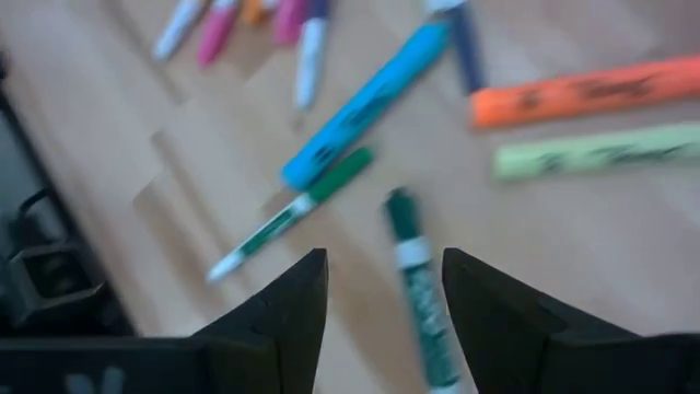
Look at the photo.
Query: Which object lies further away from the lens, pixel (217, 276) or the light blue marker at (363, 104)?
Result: Pixel (217, 276).
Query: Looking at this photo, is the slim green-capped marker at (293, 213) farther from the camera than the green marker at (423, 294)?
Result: Yes.
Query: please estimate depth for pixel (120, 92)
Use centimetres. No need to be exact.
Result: 28 cm.
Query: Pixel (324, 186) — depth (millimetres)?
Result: 209 mm.
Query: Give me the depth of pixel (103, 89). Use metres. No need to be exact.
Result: 0.28 m.
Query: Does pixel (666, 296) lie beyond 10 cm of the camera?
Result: Yes.
